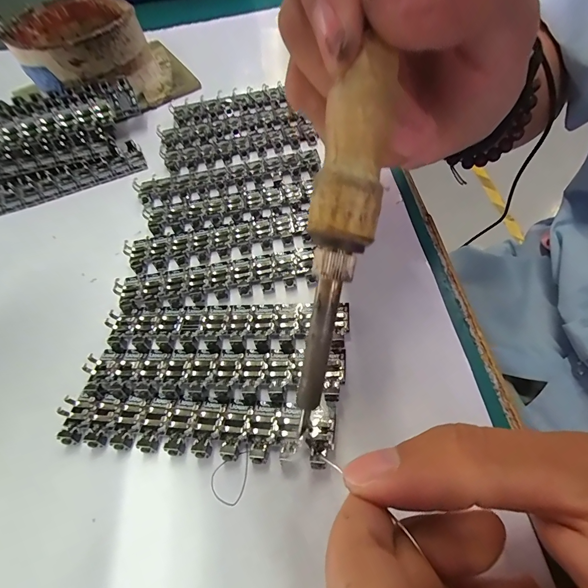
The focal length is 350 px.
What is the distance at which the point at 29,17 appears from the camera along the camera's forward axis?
27.5 centimetres

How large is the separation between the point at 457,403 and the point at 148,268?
0.536 feet

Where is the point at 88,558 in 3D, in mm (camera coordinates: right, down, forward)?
(-72, 93, 120)

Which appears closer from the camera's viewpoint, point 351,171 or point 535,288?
point 351,171

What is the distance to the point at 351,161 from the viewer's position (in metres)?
0.098

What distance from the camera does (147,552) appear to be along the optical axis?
11.7 cm

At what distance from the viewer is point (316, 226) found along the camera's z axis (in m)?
0.101

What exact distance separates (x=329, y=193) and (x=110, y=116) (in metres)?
0.209

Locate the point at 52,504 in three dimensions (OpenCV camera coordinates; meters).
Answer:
(-0.092, 0.081, 0.135)

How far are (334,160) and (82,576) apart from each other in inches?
6.24

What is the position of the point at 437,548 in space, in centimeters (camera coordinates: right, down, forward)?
(3.7, 6.5, 8.1)

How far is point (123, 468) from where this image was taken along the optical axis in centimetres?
13.5

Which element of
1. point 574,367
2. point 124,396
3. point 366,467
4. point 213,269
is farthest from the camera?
point 574,367

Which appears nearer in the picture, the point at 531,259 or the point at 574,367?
the point at 574,367

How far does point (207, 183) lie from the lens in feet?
0.720

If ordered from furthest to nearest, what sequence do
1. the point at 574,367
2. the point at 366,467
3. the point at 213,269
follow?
1. the point at 574,367
2. the point at 213,269
3. the point at 366,467

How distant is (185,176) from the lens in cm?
22.9

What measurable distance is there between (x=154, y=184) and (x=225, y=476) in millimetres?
176

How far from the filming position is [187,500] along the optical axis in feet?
0.411

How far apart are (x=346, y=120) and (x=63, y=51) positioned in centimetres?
23.2

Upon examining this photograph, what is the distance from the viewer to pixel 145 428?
5.51 inches

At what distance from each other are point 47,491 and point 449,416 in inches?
6.29

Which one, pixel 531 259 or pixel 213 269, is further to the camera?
pixel 531 259
